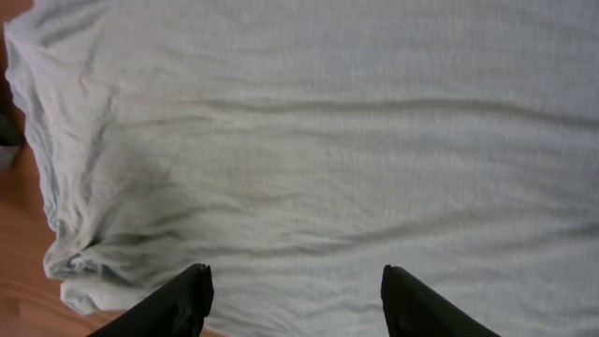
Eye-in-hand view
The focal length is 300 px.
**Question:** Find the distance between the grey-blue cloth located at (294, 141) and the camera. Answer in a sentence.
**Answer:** Looking through the camera, the grey-blue cloth located at (294, 141) is about 10.6 inches away.

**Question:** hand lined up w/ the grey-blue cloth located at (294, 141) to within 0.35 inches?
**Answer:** No

